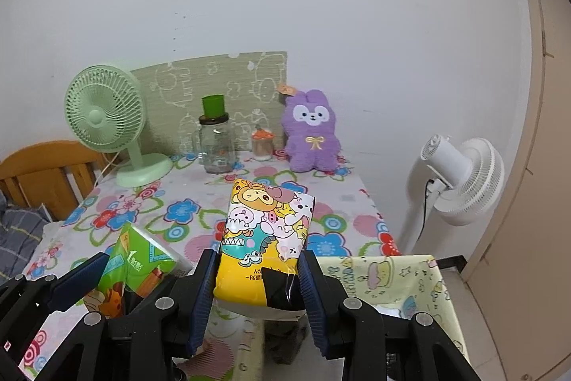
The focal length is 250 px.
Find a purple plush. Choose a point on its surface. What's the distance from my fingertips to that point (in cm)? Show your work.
Where the fingertips would meet: pixel (259, 262), depth ≈ 12.9 cm
Purple plush: pixel (312, 133), depth ≈ 55.2 cm
Ahead = object depth − fingertip depth = 55.2 − 12.9 = 42.3 cm
Right of the fingertips ≈ 12.6 cm
Down from the fingertips ≈ -18.0 cm
Distance = √(ahead² + right² + down²) = √(42.3² + 12.6² + (-18.0)²) = 47.7 cm
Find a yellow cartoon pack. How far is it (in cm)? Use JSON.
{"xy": [266, 241], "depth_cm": 11.6}
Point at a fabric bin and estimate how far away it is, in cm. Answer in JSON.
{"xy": [431, 280], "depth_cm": 19.7}
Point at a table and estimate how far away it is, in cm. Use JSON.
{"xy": [340, 209], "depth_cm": 45.0}
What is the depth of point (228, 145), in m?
0.573
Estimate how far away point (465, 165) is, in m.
0.503
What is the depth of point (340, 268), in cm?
22.8
